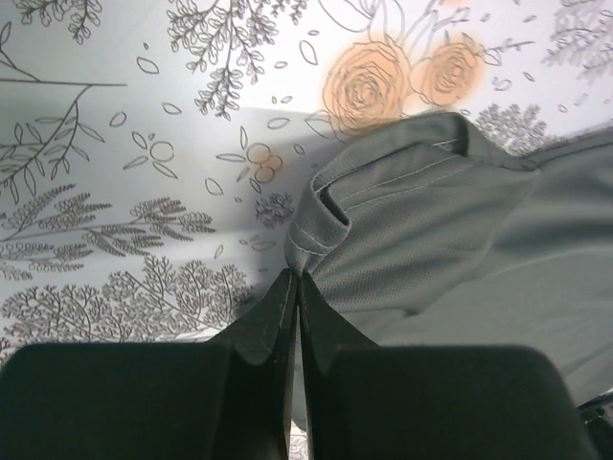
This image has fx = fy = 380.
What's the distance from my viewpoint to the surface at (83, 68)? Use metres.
0.116 m.

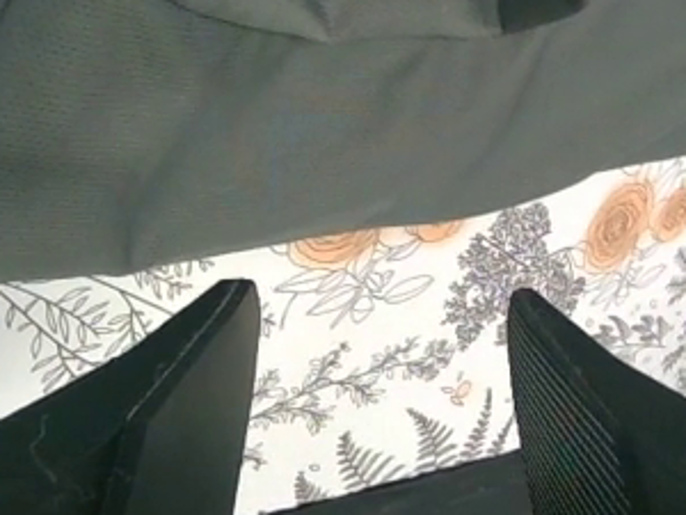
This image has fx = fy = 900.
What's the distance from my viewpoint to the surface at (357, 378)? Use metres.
0.300 m.

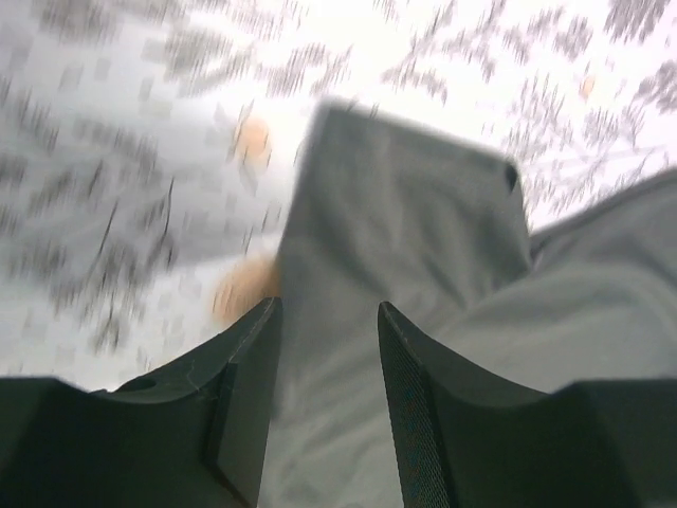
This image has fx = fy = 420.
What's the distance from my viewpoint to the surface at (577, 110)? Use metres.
0.206 m.

